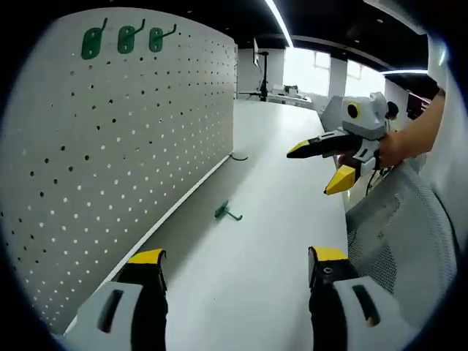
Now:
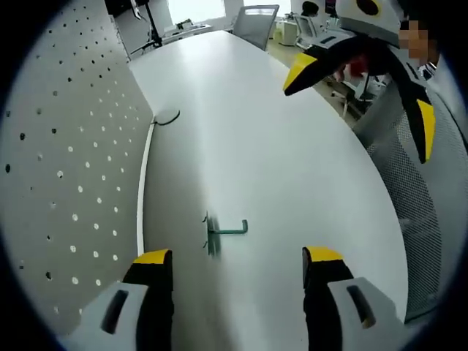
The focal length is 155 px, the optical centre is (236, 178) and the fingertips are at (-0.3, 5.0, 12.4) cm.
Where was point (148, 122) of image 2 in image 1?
[226, 152]
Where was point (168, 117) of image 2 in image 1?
[240, 157]
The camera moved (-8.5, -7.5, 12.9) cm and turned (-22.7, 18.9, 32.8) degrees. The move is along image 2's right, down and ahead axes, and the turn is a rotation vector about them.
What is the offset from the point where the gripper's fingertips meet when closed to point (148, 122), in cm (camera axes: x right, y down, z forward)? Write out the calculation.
Same point in image 1: (226, 152)
Lens distortion: too large to triangulate
Estimated depth ≈ 24.1 cm
Right of the camera ≈ -16.4 cm
Down from the camera ≈ -10.4 cm
From the fingertips = (right, down, depth) - fingertips = (-16.4, -10.4, 24.1) - (-0.3, 5.0, 12.4) = (-16.1, -15.4, 11.7) cm
If I closed now, would that point be between the fingertips? no
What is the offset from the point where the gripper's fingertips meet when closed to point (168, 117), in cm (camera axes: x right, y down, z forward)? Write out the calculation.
Same point in image 1: (240, 157)
Lens distortion: too large to triangulate
Estimated depth ≈ 26.8 cm
Right of the camera ≈ -13.3 cm
Down from the camera ≈ -12.0 cm
From the fingertips = (right, down, depth) - fingertips = (-13.3, -12.0, 26.8) - (-0.3, 5.0, 12.4) = (-13.0, -17.0, 14.4) cm
If I closed now, would that point be between the fingertips? no
